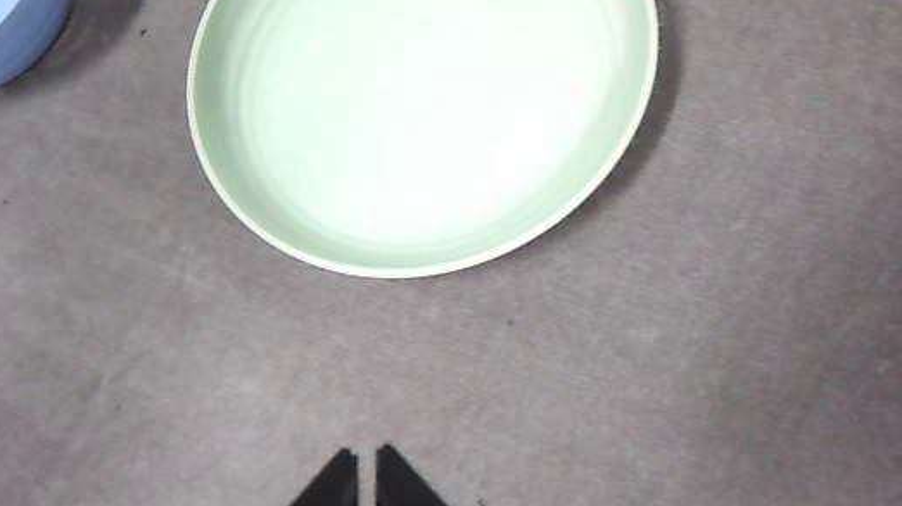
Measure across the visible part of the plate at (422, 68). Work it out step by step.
Physical size ≈ 20.5 cm
Edges: (189, 76), (654, 76)
Size in the image = 654 - 189 = 465 px
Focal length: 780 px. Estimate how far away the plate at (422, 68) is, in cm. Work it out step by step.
Depth = focal length × physical size / size in the image = 780 × 20.5 / 465 = 34.4 cm
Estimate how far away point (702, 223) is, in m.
0.309
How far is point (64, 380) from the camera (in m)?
0.354
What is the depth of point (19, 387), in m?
0.358
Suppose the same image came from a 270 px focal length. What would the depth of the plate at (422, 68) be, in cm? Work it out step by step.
Depth = focal length × physical size / size in the image = 270 × 20.5 / 465 = 11.9 cm
